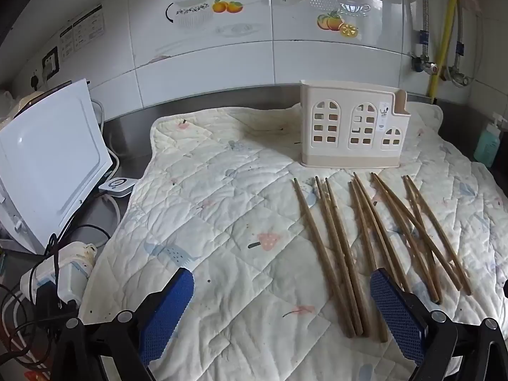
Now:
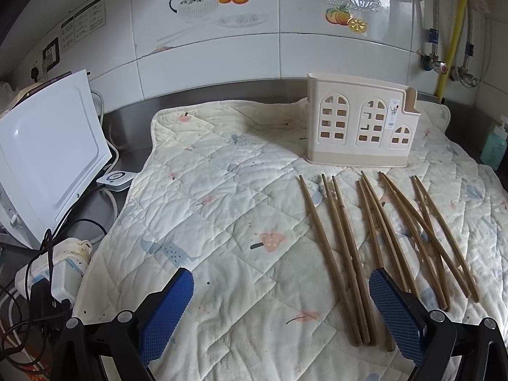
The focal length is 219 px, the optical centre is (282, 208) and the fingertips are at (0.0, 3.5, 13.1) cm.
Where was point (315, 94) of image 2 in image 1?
[307, 100]
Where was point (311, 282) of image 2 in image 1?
[306, 279]
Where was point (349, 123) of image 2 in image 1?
[341, 127]
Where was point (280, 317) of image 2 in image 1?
[277, 312]
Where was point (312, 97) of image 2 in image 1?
[305, 103]
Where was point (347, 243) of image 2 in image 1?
[339, 241]
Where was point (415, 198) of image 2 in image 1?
[407, 197]
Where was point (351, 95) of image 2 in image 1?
[342, 100]
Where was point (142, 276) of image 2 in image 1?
[146, 276]
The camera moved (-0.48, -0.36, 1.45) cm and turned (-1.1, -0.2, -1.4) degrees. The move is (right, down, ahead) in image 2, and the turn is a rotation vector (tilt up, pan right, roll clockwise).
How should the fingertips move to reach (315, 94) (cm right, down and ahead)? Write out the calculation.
Match in image 1: (307, 100)
Lens distortion: too large to triangulate
Depth by eye: about 28.1 cm
Right of the camera: about 4.8 cm
Down from the camera: about -16.2 cm
Offset = (right, down, depth) - fingertips = (4.8, -16.2, 28.1) - (0.0, 3.5, 13.1) = (4.8, -19.7, 15.0) cm
Between the fingers? no
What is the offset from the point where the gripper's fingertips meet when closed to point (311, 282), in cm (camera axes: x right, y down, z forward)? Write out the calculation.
Match in image 1: (306, 279)
Lens distortion: small
With the camera's turn undone = (306, 279) rotated by (1.1, 0.2, 1.4) degrees = (305, 275)
Parallax in y = 275 - 282 = -7 px, too small to triangulate
Depth by eye: about 20.1 cm
Right of the camera: about 2.8 cm
Down from the camera: about 7.2 cm
Offset = (right, down, depth) - fingertips = (2.8, 7.2, 20.1) - (0.0, 3.5, 13.1) = (2.8, 3.7, 7.0) cm
Between the fingers? no
